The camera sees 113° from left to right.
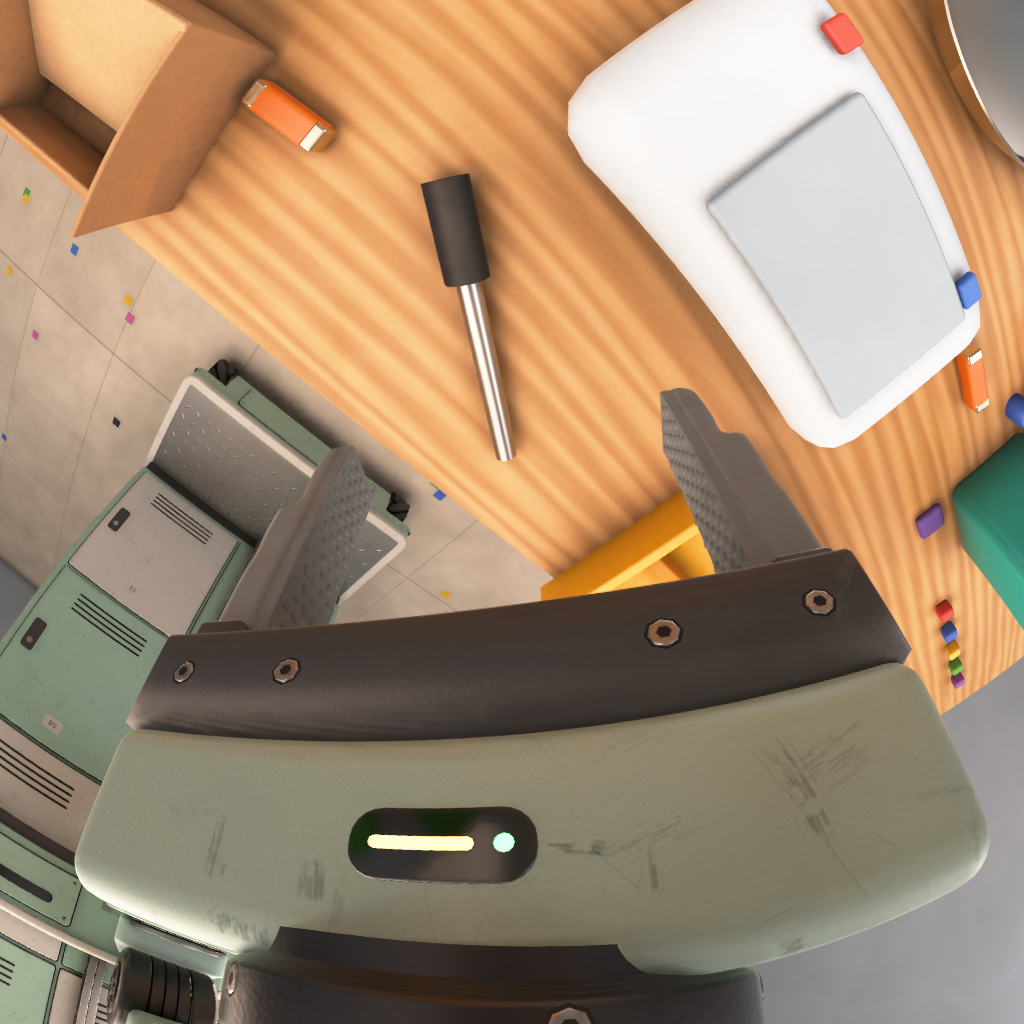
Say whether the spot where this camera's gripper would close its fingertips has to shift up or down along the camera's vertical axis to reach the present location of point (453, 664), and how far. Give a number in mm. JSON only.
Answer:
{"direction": "down", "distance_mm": 38}

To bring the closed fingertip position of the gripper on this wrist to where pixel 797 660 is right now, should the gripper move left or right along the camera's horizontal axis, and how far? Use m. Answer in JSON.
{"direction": "right", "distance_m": 0.034}

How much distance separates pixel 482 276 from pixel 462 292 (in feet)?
0.042

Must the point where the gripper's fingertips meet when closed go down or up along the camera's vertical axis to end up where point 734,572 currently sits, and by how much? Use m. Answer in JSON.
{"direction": "down", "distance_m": 0.028}

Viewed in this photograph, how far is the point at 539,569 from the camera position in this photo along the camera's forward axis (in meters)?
1.320

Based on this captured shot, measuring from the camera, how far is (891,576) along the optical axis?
35.3 cm

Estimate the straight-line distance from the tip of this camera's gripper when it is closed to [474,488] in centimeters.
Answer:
15.7

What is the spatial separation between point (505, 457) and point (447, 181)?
14.6 centimetres

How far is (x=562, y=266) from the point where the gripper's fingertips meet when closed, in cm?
12.8

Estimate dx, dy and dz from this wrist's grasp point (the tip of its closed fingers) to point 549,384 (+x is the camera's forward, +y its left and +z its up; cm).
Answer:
(11.6, -2.1, 4.8)

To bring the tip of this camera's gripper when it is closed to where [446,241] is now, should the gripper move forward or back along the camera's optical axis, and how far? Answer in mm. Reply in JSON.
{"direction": "forward", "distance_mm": 52}

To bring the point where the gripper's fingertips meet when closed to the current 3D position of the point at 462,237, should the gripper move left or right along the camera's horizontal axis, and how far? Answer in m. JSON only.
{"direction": "left", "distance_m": 0.020}

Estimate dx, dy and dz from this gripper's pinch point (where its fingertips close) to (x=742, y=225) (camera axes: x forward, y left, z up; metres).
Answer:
(0.007, -0.086, 0.086)

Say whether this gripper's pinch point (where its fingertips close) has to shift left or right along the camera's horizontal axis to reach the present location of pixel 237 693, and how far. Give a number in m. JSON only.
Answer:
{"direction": "left", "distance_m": 0.037}

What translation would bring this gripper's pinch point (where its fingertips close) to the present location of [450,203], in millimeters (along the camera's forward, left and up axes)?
(41, 25, 111)

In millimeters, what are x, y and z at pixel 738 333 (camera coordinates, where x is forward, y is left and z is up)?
(206, -100, 79)

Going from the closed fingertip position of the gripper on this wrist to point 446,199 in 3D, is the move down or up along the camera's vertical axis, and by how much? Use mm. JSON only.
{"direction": "up", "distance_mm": 113}

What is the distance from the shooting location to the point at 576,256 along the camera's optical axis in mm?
226

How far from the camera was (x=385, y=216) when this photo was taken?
0.702 ft
